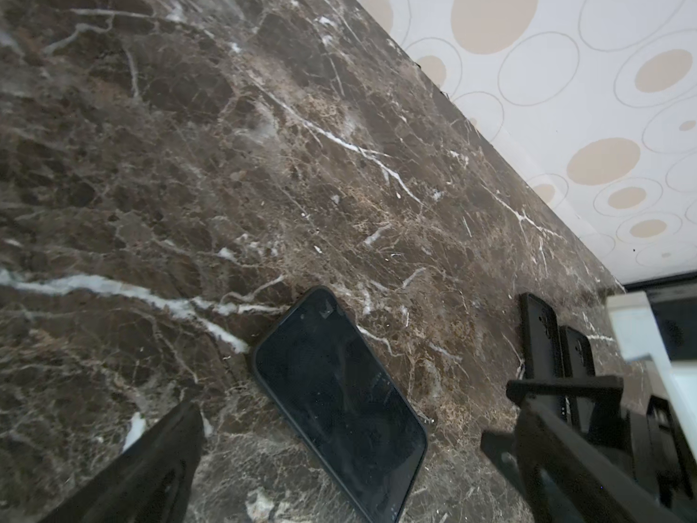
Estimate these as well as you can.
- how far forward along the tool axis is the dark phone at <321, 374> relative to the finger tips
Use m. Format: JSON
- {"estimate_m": 0.087}
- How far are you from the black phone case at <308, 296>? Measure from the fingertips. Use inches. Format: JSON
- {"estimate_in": 5.0}
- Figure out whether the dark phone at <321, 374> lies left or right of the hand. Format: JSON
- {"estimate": "left"}
